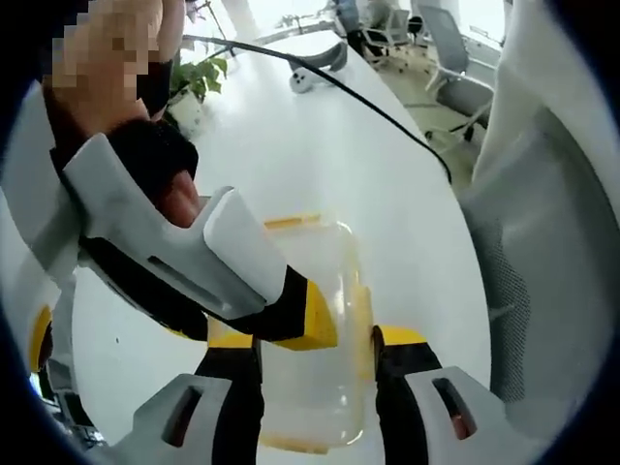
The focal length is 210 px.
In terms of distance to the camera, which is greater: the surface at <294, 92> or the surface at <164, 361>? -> the surface at <294, 92>
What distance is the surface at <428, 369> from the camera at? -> 0.053 metres
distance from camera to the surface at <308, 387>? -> 0.158 metres
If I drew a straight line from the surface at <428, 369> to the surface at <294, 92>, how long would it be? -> 0.531 metres
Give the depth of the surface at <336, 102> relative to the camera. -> 0.353 metres
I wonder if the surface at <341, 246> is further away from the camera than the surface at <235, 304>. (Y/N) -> Y
